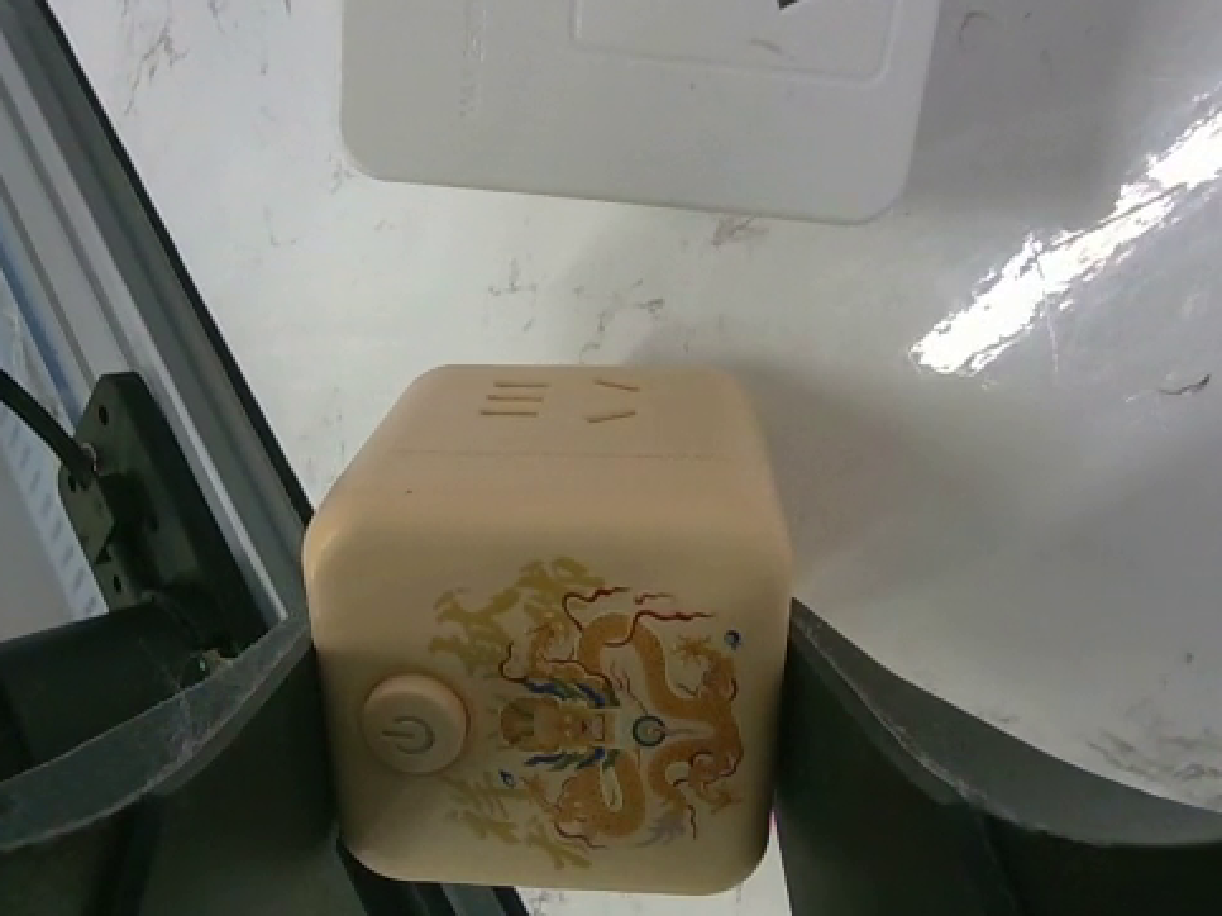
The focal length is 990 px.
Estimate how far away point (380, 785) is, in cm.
12.0
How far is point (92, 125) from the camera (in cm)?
31.3
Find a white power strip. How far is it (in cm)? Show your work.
Location: (707, 39)
Endpoints: (345, 44), (929, 44)
Size in the image = 929 - 345 = 584 px
Real size ≈ 5.7 cm
Distance = focal length × real size / size in the image = 990 × 5.7 / 584 = 9.7 cm
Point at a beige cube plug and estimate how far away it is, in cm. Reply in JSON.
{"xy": [550, 557], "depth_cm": 10.9}
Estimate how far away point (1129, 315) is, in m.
0.127
